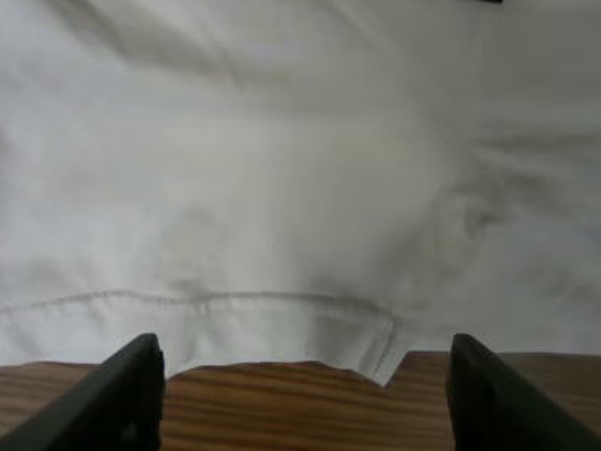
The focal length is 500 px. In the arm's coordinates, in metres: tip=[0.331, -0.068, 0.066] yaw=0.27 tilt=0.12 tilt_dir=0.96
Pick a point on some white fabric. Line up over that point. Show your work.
White fabric: at (300, 159)
Where the gripper would land: (286, 197)
Error right in the picture ≈ 0.005 m
Error up in the picture ≈ 0.013 m
Picture right, in the arm's axes = (cos(yaw), sin(yaw)) = (cos(0.27), sin(0.27)) = (0.964, 0.267)
Picture up, in the arm's axes = (-sin(yaw), cos(yaw)) = (-0.267, 0.964)
Move = error right × picture right + error up × picture up = 0.005 × (0.964, 0.267) + 0.013 × (-0.267, 0.964) = (0.001, 0.014) m
Target = tip + move = (0.331, -0.068) + (0.001, 0.014) = (0.332, -0.054) m
Length of the move = √(0.001² + 0.014²) = 0.014 m
Lined up before moving (within 0.02 m)? 0.014 < 0.02, so yes
